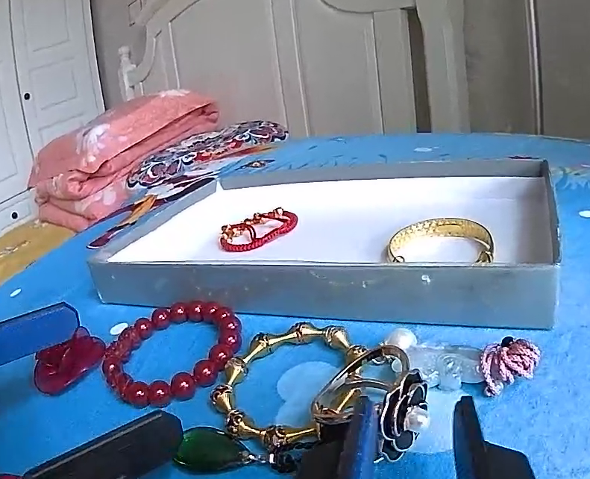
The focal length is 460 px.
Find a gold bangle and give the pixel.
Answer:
(441, 246)

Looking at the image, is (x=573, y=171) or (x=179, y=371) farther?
(x=573, y=171)

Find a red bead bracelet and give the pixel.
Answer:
(173, 352)

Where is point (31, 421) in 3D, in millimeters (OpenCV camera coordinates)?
(-148, 87, 204)

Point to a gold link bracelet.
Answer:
(283,382)

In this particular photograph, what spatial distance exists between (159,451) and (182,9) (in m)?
1.588

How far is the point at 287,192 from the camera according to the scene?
1.309 ft

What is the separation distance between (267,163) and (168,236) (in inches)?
9.69

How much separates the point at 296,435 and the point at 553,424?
0.092m

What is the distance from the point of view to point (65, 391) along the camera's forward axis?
0.223m

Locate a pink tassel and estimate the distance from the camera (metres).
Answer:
(511, 363), 0.145 metres

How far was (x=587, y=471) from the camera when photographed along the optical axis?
108 mm

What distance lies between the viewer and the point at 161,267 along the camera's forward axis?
0.264m

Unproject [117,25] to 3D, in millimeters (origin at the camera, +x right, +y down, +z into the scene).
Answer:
(-905, -1025, 1940)

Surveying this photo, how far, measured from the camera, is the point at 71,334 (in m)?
0.208

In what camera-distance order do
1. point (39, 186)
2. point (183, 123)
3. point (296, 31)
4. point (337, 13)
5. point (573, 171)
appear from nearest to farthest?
point (573, 171)
point (337, 13)
point (296, 31)
point (183, 123)
point (39, 186)

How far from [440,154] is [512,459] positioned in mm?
447

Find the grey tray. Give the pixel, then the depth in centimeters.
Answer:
(336, 292), 21.6 centimeters

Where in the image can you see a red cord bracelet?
(259,229)

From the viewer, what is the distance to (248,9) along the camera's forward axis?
120.1 cm

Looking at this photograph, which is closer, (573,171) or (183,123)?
(573,171)

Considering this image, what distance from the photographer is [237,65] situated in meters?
1.319

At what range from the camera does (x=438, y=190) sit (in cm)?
33.9
